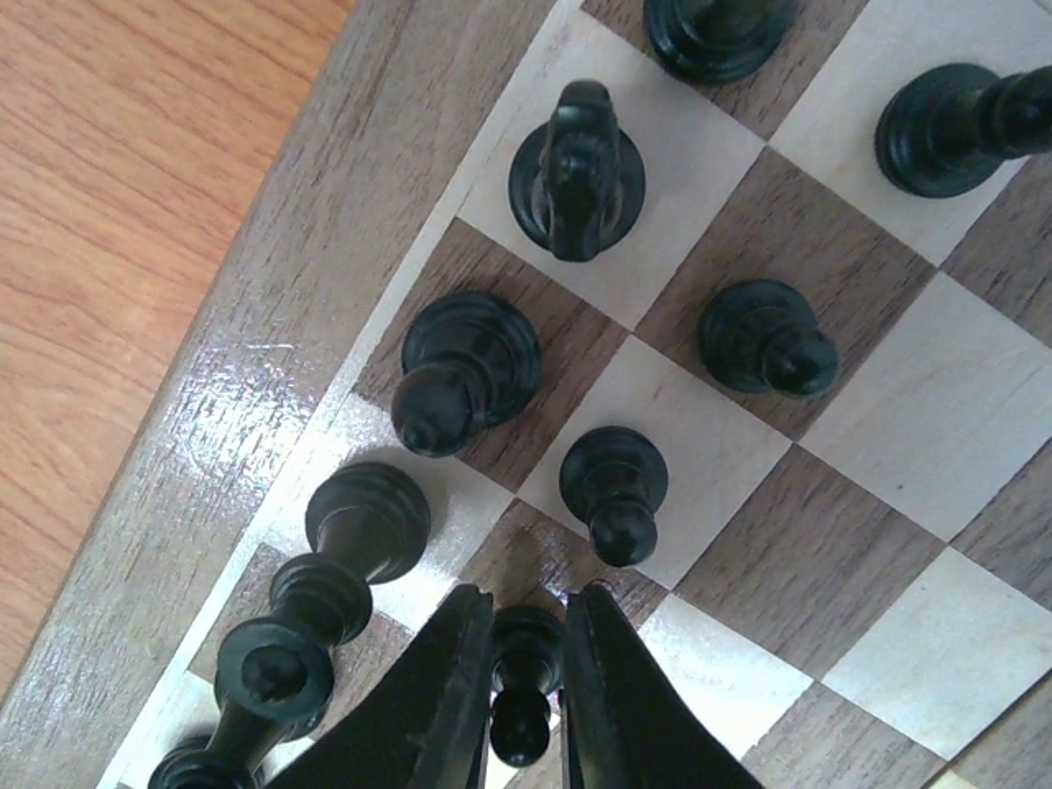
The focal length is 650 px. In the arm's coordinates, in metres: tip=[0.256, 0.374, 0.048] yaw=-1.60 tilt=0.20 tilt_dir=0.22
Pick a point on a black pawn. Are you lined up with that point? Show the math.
Black pawn: at (947, 130)
Where the gripper would land: (536, 598)
Error right in the image: about 0.048 m
Error up in the image: about 0.068 m
Image right, in the arm's axes = (cos(yaw), sin(yaw)) = (cos(-1.60), sin(-1.60)) = (-0.029, -1.000)
Image up, in the arm's axes = (-sin(yaw), cos(yaw)) = (1.000, -0.029)
Move = error right * image right + error up * image up = 0.048 * (-0.029, -1.000) + 0.068 * (1.000, -0.029) = (0.067, -0.050) m
New position = tip + move = (0.256, 0.374) + (0.067, -0.050) = (0.323, 0.324) m
Length of the move = sqrt(0.067^2 + (-0.050)^2) = 0.084 m
Lined up (within 0.02 m)? 0.084 >= 0.02, so no
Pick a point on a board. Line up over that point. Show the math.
Board: at (842, 595)
Where the gripper would land: (536, 598)
Error right in the image: about 0.049 m
Error up in the image: about 0.000 m
Image right, in the arm's axes = (cos(yaw), sin(yaw)) = (cos(-1.60), sin(-1.60)) = (-0.029, -1.000)
Image up, in the arm's axes = (-sin(yaw), cos(yaw)) = (1.000, -0.029)
Move = error right * image right + error up * image up = 0.049 * (-0.029, -1.000) + 0.000 * (1.000, -0.029) = (-0.001, -0.049) m
New position = tip + move = (0.256, 0.374) + (-0.001, -0.049) = (0.255, 0.325) m
Length of the move = sqrt((-0.001)^2 + (-0.049)^2) = 0.049 m
Lined up already (within 0.02 m)? 0.049 >= 0.02, so no
